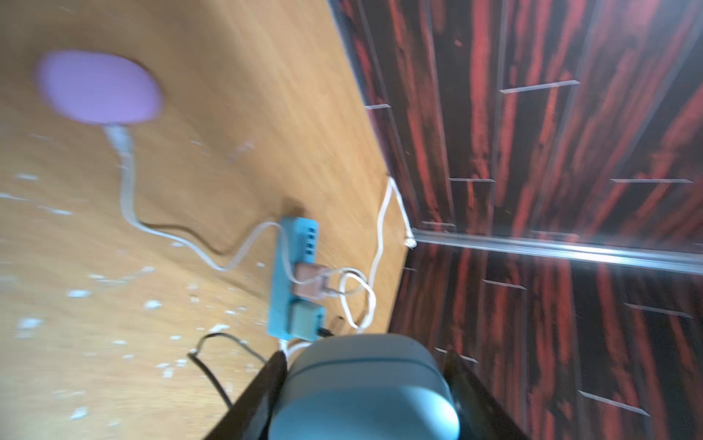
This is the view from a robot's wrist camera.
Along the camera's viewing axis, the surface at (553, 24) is 351 mm out.
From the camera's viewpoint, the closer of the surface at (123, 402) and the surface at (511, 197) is the surface at (123, 402).
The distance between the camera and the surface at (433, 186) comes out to 722 mm.
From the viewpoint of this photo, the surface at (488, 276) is 811 mm away.
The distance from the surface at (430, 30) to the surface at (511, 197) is 456 mm.
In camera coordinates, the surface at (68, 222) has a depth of 174 mm.
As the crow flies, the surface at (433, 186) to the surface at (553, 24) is 411 mm.
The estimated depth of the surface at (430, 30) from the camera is 403 mm.
